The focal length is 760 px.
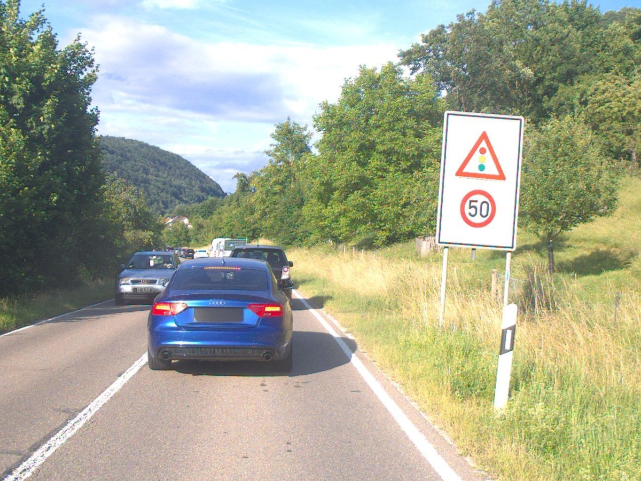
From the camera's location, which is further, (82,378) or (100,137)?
(100,137)

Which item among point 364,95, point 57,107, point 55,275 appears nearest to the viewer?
point 57,107

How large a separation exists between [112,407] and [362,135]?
43.1m

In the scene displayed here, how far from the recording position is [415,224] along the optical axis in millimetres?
41860

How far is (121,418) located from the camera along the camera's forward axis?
6.83m

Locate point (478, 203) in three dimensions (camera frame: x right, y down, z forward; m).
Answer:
(2.47, -0.55, 12.02)

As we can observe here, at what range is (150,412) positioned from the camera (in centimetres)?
702

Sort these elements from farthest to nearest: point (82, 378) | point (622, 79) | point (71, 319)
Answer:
point (622, 79), point (71, 319), point (82, 378)

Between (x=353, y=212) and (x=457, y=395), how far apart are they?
39.5m

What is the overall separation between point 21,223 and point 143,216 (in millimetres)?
31210

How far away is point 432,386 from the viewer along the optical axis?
8169 millimetres

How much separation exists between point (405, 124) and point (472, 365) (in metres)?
40.9

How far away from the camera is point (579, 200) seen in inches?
887

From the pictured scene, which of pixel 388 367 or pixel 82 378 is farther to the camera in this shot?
pixel 388 367

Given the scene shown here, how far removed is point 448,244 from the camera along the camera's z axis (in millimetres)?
12025

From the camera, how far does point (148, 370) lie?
9.40 m

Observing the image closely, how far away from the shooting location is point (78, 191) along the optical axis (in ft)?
68.6

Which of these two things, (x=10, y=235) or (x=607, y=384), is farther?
(x=10, y=235)

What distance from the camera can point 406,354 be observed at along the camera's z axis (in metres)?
10.4

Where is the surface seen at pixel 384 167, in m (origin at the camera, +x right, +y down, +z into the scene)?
(4.12, -4.51, 49.68)

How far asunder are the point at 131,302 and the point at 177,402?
14.4 metres

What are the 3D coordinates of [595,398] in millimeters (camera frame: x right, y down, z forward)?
(2523, 1380, 7084)

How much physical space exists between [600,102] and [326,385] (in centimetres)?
5273
